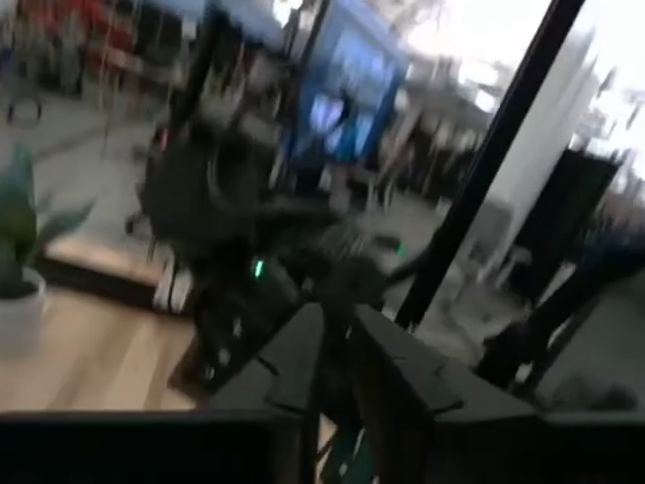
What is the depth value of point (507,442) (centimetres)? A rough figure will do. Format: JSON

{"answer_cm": 4}

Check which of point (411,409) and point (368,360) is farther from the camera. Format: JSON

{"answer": "point (368,360)"}

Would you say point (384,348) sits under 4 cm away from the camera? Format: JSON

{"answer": false}

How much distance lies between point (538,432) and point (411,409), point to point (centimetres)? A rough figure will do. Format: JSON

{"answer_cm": 3}

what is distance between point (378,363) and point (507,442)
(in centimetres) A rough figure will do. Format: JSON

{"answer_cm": 4}

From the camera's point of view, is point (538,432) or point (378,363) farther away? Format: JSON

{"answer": "point (378,363)"}

